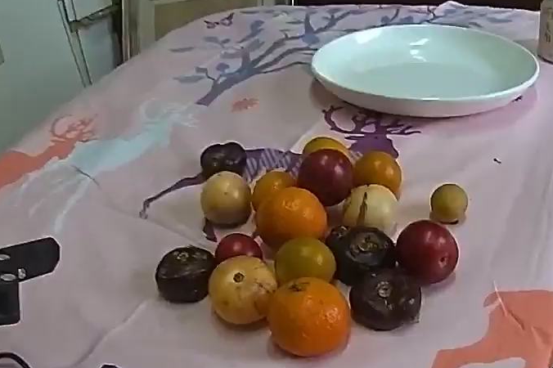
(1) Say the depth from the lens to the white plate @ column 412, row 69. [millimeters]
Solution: ~589 millimeters
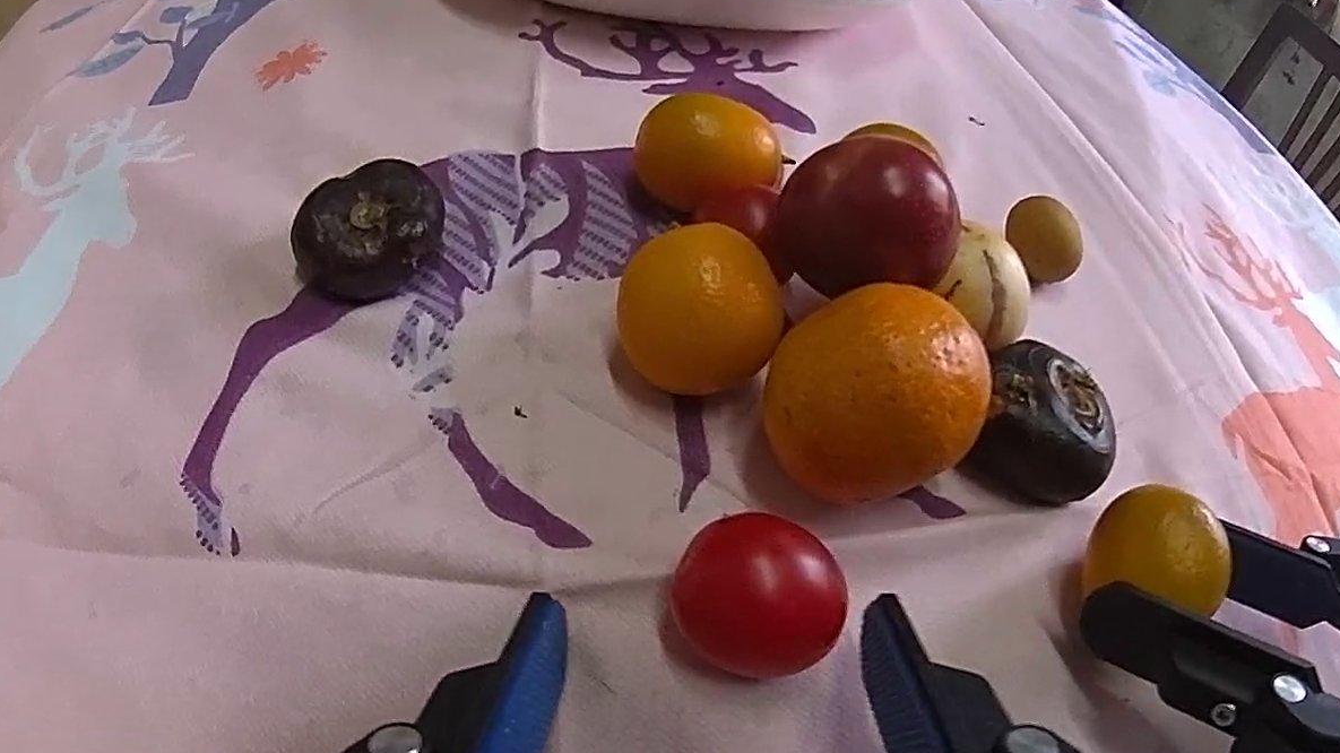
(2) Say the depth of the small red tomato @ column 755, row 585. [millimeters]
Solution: ~112 millimeters
